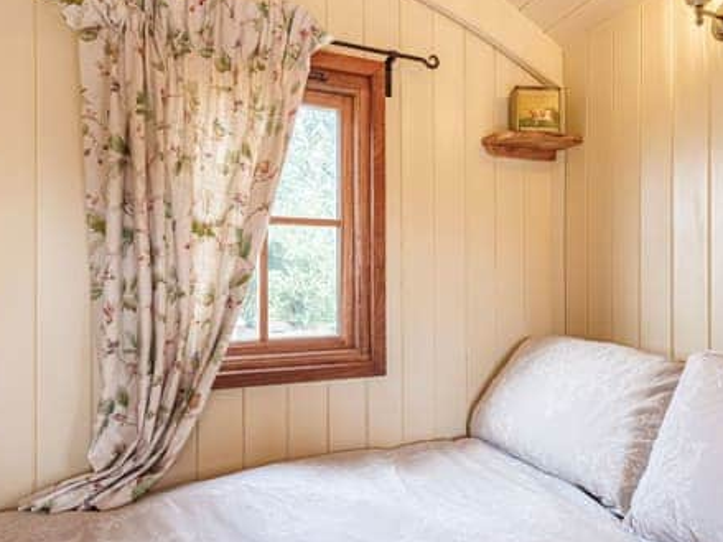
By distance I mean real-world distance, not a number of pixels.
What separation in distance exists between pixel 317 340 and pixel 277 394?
215mm

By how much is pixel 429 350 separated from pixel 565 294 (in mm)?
605

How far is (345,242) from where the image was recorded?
1868mm

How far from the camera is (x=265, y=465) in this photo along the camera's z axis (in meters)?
1.70

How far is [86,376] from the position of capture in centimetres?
159

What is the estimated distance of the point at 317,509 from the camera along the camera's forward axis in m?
1.35

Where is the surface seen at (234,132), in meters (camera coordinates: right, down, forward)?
(-0.36, -0.40, 1.65)

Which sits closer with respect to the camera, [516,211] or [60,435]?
[60,435]

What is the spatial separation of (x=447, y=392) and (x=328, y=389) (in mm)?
430

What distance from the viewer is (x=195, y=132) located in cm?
160

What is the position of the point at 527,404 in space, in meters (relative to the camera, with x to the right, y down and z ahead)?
(0.52, 0.41, 1.67)

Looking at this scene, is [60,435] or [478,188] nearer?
[60,435]

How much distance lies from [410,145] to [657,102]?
0.81 m

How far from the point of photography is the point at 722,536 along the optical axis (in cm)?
94

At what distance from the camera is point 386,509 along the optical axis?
1.34 meters

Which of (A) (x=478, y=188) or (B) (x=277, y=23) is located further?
(A) (x=478, y=188)

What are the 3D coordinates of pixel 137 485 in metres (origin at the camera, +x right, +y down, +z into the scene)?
(-0.57, 0.55, 1.51)

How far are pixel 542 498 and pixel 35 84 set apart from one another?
5.57 feet

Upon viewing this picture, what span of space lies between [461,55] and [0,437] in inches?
71.3

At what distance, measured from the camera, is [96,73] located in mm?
1539

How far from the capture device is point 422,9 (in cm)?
193
